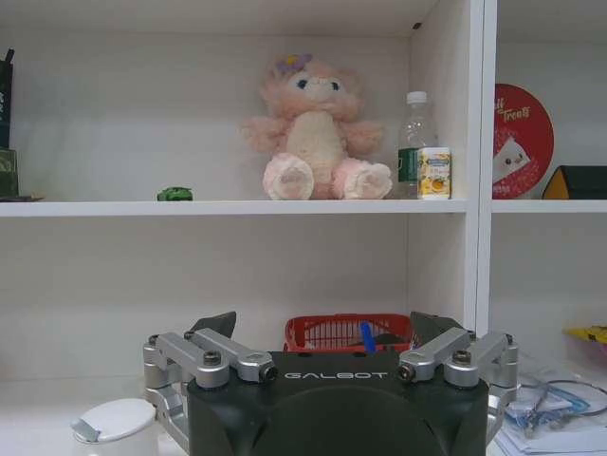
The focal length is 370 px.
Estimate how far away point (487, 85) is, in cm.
51.9
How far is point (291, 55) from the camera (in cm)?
67.2
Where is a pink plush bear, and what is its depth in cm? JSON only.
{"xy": [313, 137], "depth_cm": 62.2}
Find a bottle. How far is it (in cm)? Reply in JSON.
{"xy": [418, 132], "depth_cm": 61.5}
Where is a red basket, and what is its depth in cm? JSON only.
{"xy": [319, 332], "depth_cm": 76.0}
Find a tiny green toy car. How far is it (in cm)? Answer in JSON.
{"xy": [174, 194], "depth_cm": 58.5}
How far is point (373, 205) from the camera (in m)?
0.516
